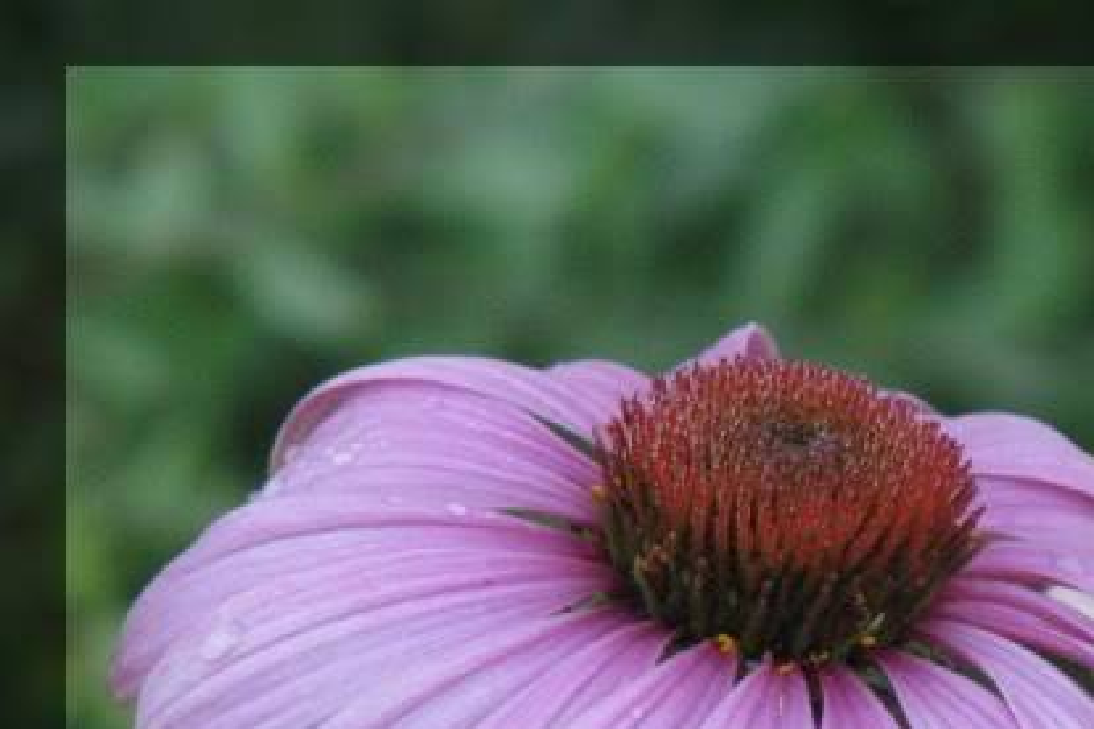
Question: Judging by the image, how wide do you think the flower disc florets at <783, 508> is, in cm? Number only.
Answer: 3.3

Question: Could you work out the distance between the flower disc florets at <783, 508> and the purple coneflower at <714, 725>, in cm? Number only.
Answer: 3.8

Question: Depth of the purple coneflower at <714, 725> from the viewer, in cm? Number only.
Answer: 34.1

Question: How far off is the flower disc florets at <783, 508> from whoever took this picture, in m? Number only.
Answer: 0.374

